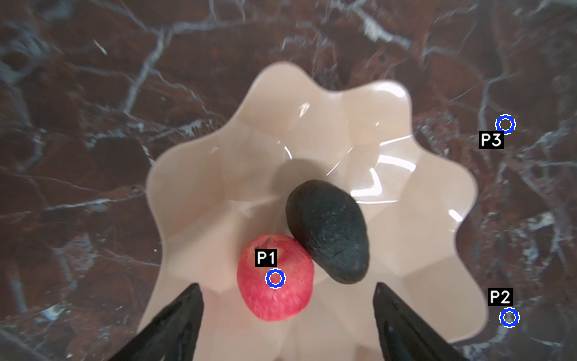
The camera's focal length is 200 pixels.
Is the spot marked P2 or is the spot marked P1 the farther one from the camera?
spot marked P2
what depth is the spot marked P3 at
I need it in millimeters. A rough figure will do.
282
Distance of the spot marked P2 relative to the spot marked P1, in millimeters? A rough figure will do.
326
